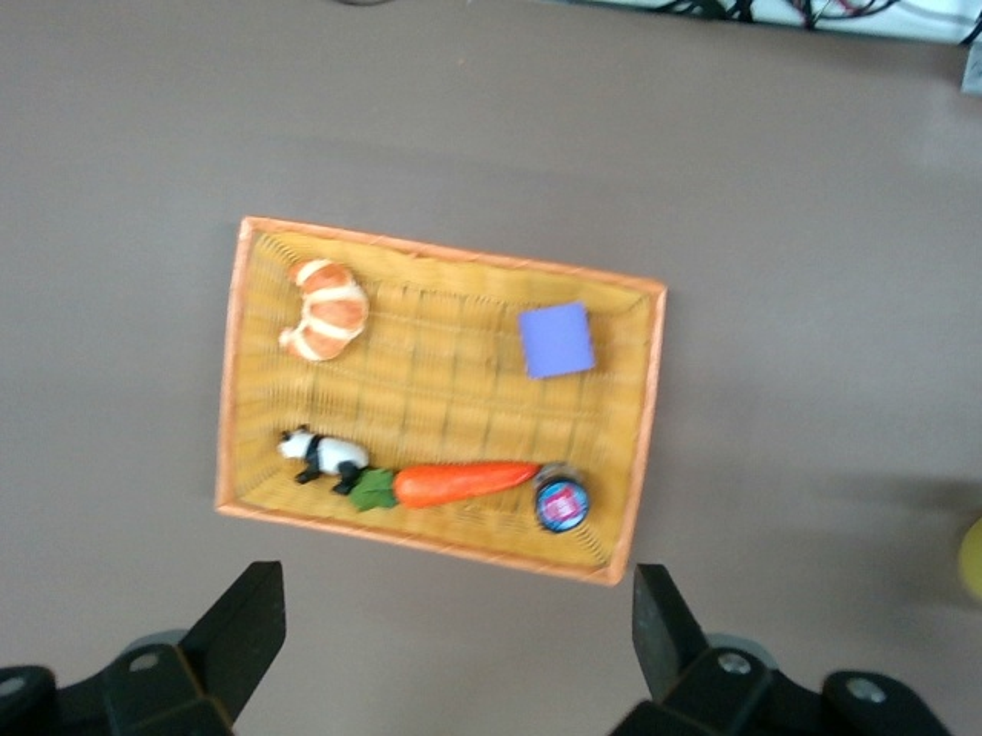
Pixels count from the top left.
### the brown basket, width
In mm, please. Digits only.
278

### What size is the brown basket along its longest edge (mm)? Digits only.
401

